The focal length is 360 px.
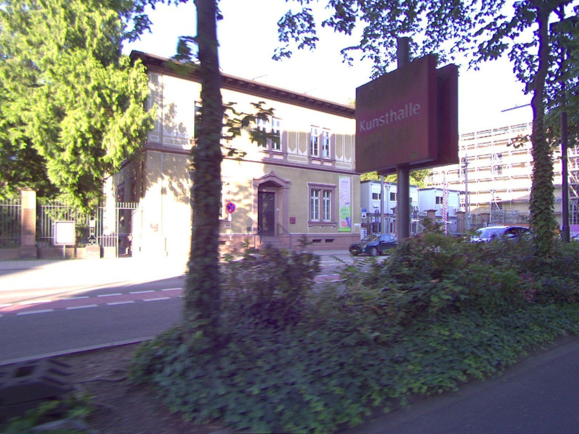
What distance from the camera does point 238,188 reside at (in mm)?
22187

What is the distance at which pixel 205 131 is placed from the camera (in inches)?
113

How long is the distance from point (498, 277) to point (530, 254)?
184cm

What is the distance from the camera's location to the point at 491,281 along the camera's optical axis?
5.18 m

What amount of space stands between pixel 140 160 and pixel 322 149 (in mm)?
13146

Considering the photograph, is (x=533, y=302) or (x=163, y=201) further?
(x=163, y=201)

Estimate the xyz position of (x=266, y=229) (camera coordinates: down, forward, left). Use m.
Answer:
(0.81, 24.33, 1.63)

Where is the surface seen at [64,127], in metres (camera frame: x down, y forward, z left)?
(-3.59, 14.33, 9.32)

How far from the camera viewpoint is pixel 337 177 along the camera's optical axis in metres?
27.2

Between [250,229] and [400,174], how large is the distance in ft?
59.2

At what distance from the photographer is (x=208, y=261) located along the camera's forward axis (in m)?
2.85

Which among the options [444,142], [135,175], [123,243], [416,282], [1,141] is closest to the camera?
[416,282]

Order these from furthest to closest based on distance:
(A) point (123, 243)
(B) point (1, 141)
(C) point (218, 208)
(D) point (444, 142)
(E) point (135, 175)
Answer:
(A) point (123, 243) > (E) point (135, 175) > (B) point (1, 141) > (D) point (444, 142) > (C) point (218, 208)

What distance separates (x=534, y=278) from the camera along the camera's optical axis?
568cm

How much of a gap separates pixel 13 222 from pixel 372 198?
1015 inches

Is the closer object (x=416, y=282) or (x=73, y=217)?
(x=416, y=282)

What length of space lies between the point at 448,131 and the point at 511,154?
6851 centimetres

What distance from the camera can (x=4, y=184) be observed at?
1577cm

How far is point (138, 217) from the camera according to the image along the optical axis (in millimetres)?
19998

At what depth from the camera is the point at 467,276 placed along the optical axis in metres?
4.67

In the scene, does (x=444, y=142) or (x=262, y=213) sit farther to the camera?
(x=262, y=213)

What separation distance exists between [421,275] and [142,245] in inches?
665

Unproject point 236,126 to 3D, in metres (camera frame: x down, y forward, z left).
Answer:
(-0.72, 2.92, 0.44)
